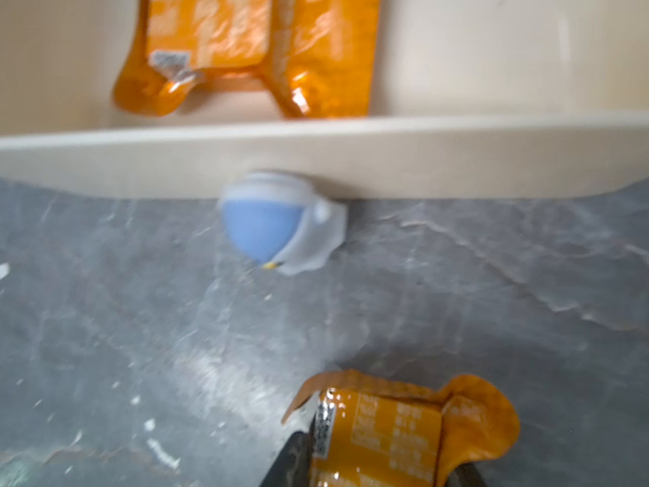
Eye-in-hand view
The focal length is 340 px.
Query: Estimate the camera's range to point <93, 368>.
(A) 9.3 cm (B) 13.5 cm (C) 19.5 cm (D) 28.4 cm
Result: (B) 13.5 cm
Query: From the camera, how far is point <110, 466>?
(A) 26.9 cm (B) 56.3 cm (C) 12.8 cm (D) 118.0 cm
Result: (C) 12.8 cm
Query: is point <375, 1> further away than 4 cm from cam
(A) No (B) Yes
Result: (B) Yes
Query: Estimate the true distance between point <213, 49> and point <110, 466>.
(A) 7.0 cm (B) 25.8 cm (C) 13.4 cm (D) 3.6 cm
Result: (C) 13.4 cm
